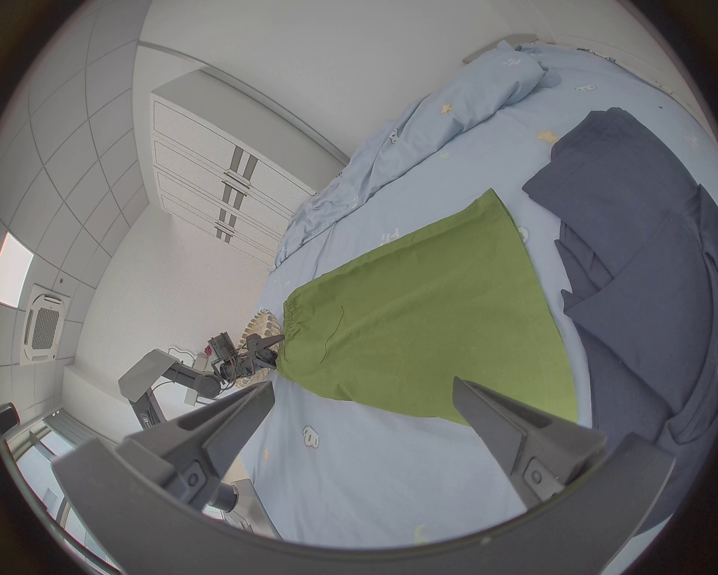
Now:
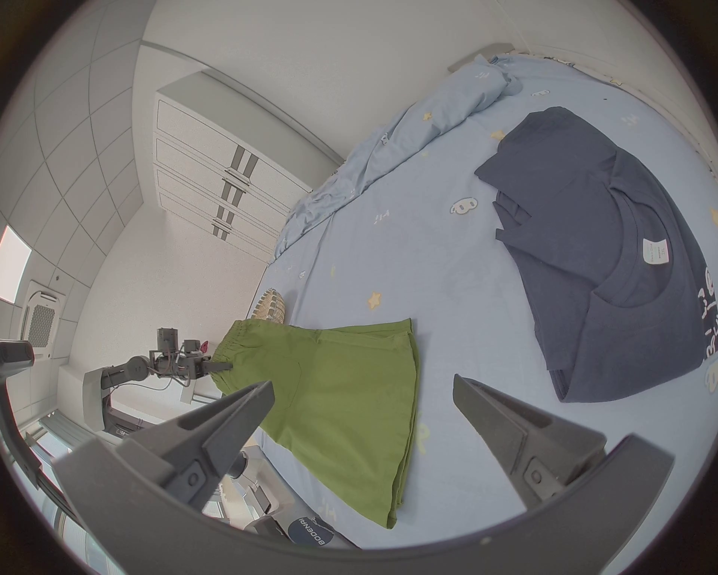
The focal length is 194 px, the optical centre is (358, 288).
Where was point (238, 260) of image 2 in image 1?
[242, 263]
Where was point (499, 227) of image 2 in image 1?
[567, 287]
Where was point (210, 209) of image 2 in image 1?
[212, 212]
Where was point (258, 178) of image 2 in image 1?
[259, 180]
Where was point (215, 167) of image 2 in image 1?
[214, 169]
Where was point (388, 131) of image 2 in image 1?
[398, 127]
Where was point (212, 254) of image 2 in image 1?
[216, 257]
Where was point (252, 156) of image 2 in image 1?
[252, 157]
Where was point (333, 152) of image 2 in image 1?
[339, 151]
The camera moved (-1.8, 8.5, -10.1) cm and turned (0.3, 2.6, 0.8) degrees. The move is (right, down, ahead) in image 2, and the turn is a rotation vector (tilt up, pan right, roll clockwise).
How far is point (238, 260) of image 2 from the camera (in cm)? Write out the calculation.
Same point in image 1: (242, 263)
Lens distortion: too large to triangulate
Depth ≈ 239.2 cm
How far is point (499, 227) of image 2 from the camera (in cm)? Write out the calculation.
Same point in image 1: (567, 287)
Lens distortion: too large to triangulate
Depth ≈ 23.6 cm
